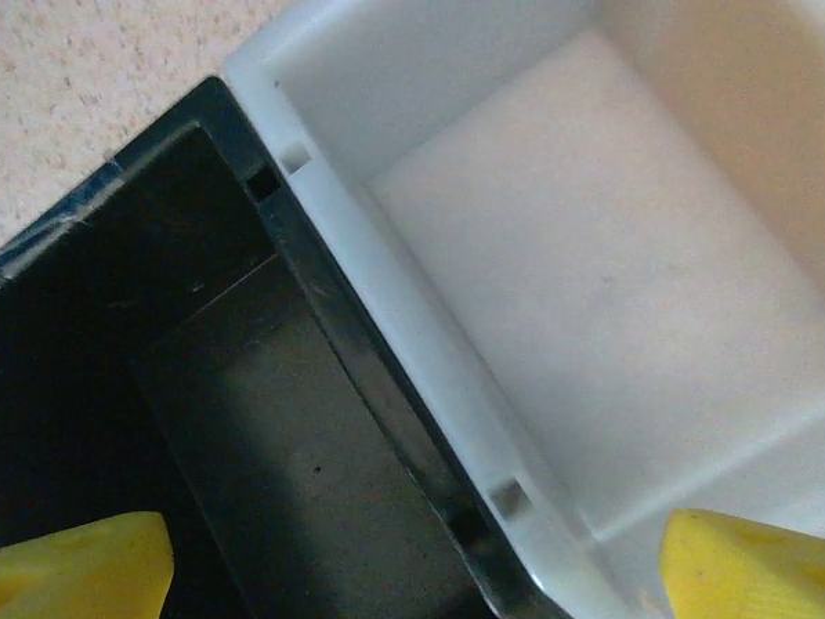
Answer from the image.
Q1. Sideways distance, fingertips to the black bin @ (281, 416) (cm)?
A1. 5 centimetres to the left

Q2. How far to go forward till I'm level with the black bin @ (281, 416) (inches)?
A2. 4 inches

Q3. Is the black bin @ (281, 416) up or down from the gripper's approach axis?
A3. down

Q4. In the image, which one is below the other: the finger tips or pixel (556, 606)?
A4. pixel (556, 606)

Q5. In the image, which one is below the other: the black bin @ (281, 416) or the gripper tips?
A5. the gripper tips

